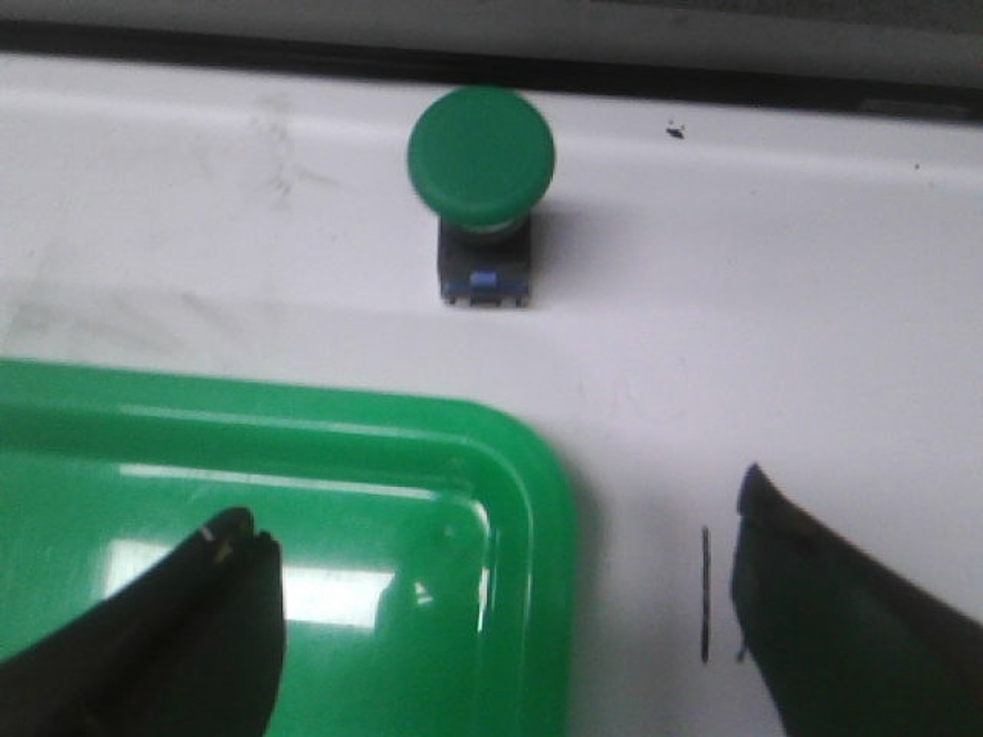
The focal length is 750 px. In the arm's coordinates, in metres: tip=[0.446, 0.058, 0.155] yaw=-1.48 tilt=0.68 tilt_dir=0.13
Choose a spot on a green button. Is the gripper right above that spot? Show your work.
Green button: pixel (483, 157)
Where the gripper would land: (518, 579)
Error right in the picture ≈ -0.005 m
Error up in the picture ≈ 0.102 m
Picture right, in the arm's axes = (cos(yaw), sin(yaw)) = (cos(-1.48), sin(-1.48)) = (0.091, -0.996)
Picture up, in the arm's axes = (-sin(yaw), cos(yaw)) = (0.996, 0.091)
Move = error right × picture right + error up × picture up = -0.005 × (0.091, -0.996) + 0.102 × (0.996, 0.091) = (0.101, 0.014) m
New position = tip + move = (0.446, 0.058) + (0.101, 0.014) = (0.547, 0.072) m
Length of the move = √(0.101² + 0.014²) = 0.102 m
Lined up (within 0.02 m)? 0.102 ≥ 0.02, so no
